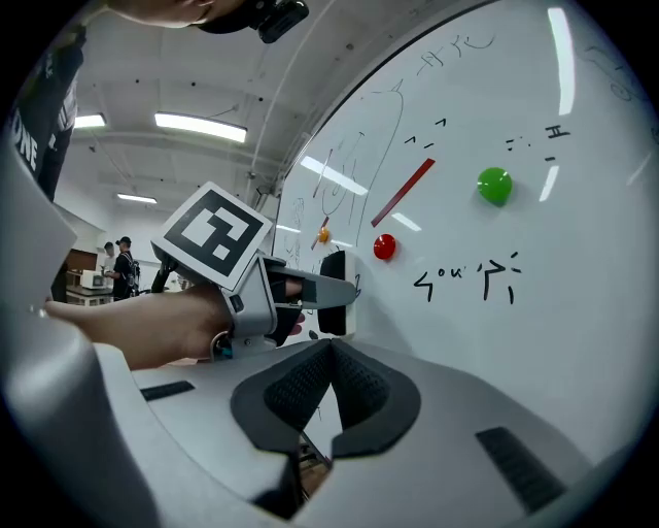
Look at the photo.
In the comparison between point column 216, row 141 and the eraser at column 333, row 265, the closer to the camera is the eraser at column 333, row 265.
From where the picture was taken, point column 327, row 133 is about fifteen inches away.
The camera depth at point column 380, row 318 is seven inches.
From the viewpoint of this photo, point column 264, row 160 is ninety-two inches away.
A string stretched from point column 189, row 246 to point column 264, row 160 would measure one hundred twenty-two inches.
